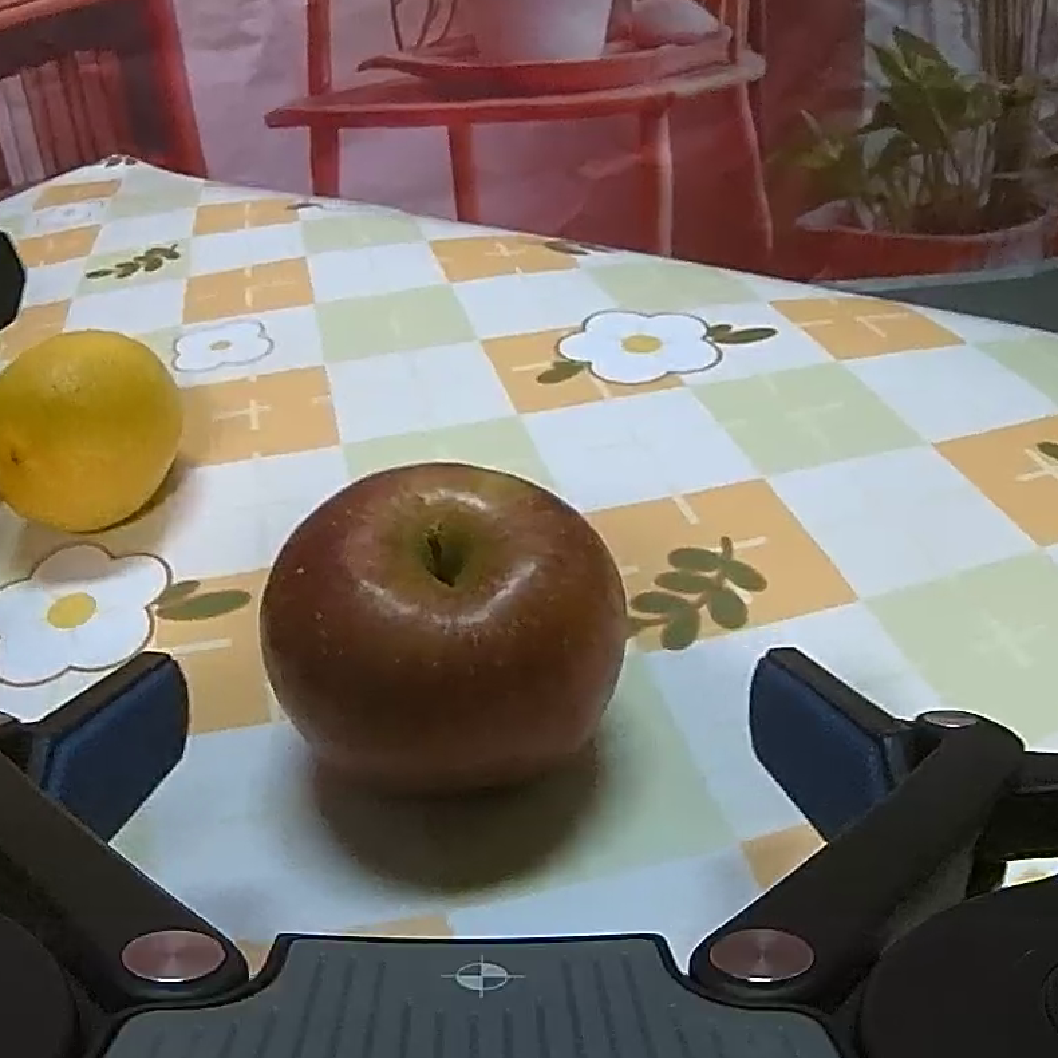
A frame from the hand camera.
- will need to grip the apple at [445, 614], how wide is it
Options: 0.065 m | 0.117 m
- 0.065 m
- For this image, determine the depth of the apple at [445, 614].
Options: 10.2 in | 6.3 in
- 6.3 in
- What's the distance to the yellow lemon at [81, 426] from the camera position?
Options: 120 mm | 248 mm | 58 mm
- 248 mm
